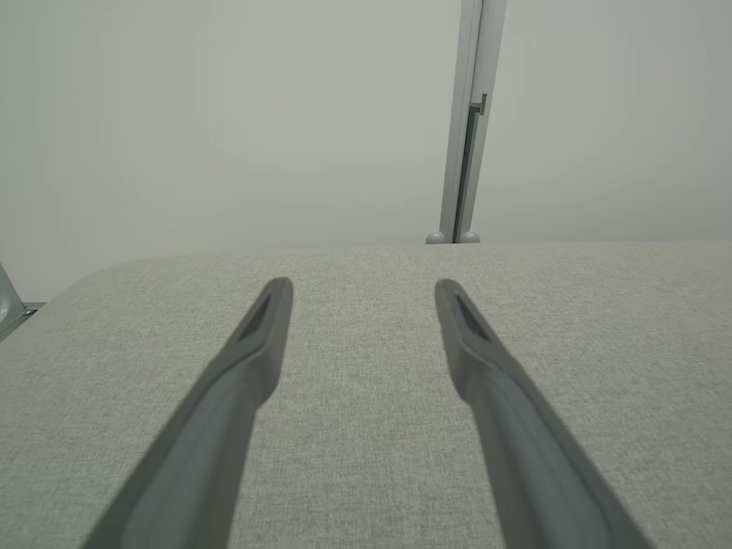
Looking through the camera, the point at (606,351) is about 27.2 centimeters away.
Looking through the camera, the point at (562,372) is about 25.7 centimeters away.
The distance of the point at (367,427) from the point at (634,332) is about 22.7 centimeters.
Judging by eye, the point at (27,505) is 19.7 centimeters from the camera.
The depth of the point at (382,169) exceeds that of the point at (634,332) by 39.8 centimeters.
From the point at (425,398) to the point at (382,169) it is 52.2 centimeters.
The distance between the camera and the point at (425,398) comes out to 24.5 centimeters.
